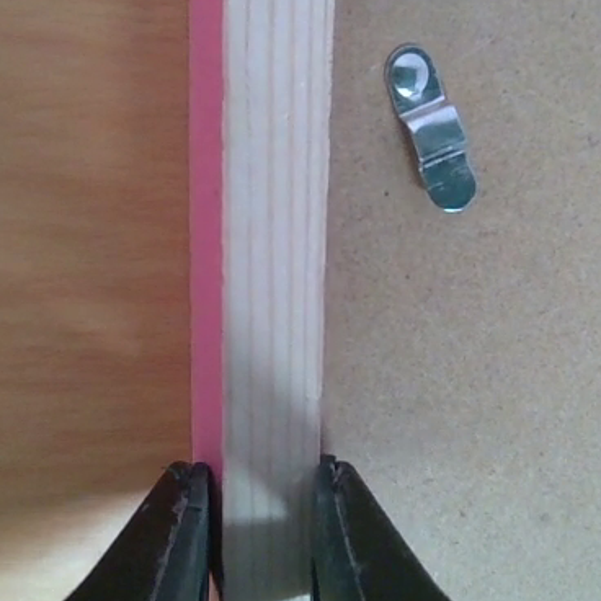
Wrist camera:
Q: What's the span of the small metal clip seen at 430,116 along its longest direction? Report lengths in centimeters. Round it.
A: Roughly 3 centimeters at its longest.
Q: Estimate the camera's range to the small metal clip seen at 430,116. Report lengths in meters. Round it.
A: 0.11 meters.
